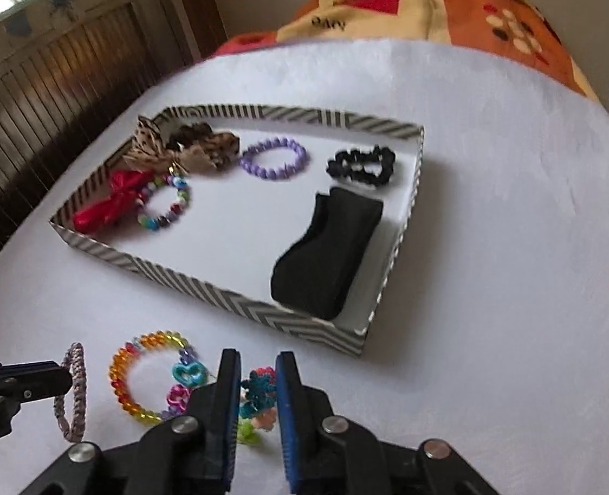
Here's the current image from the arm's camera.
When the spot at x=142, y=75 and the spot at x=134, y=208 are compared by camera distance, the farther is the spot at x=142, y=75.
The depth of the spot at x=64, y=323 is 23 centimetres.
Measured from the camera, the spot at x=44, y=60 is 38 centimetres away.
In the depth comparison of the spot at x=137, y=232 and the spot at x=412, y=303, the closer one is the spot at x=412, y=303.
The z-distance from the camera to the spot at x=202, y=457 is 6 centimetres.
